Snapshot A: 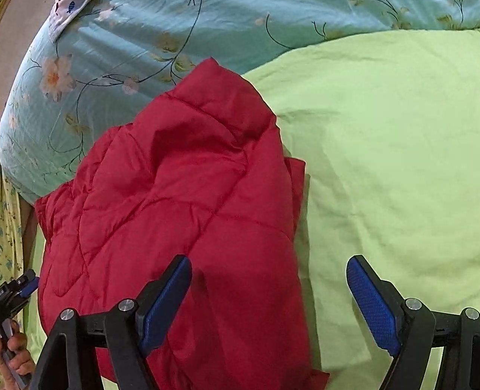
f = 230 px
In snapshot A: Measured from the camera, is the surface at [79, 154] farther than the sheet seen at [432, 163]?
yes
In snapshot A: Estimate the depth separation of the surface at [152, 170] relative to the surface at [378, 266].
0.046 m
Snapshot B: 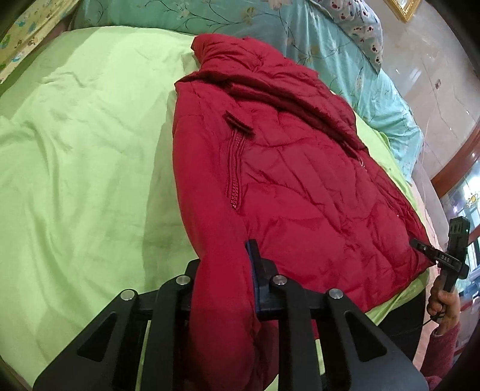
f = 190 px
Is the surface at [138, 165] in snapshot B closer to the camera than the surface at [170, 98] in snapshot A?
yes
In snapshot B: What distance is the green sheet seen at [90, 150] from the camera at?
0.140 m
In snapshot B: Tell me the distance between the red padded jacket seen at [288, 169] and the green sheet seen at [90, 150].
0.213 m
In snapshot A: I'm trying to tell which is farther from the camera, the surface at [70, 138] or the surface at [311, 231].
the surface at [70, 138]
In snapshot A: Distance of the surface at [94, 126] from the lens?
0.396 m
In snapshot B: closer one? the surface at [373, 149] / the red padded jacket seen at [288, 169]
the red padded jacket seen at [288, 169]
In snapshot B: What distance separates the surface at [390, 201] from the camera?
0.288 m
